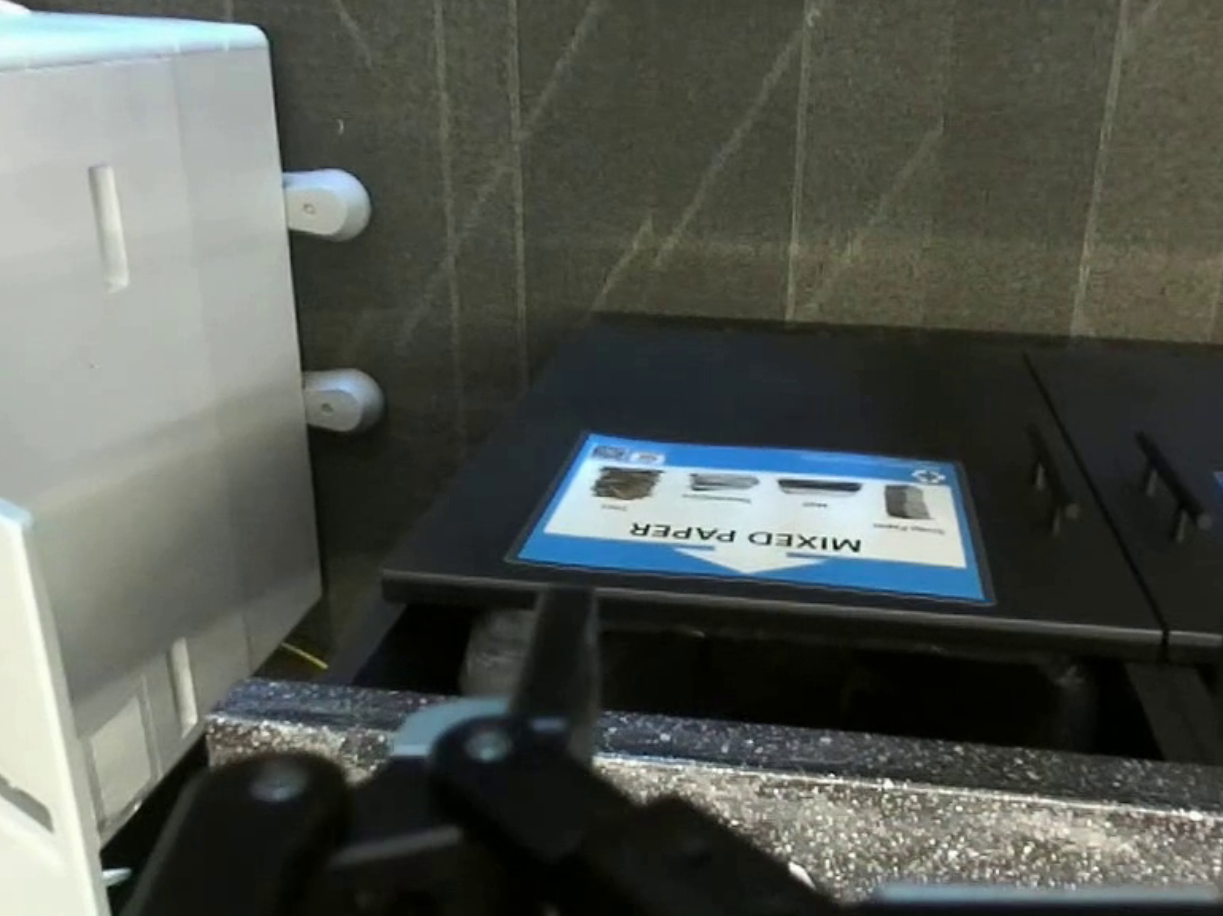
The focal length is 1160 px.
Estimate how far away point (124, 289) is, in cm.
99.6
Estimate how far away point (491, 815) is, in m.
0.104
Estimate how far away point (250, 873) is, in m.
0.094
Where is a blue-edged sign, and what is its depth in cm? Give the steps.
Pixel: (831, 519)
Endpoints: (551, 497), (971, 532)
Apparent span = √((971 - 551)² + (532 - 497)²) = 421 px
True span ≈ 28.1 cm
Depth = focal length × true span / apparent span = 1160 × 28.1 / 421 = 77.4 cm
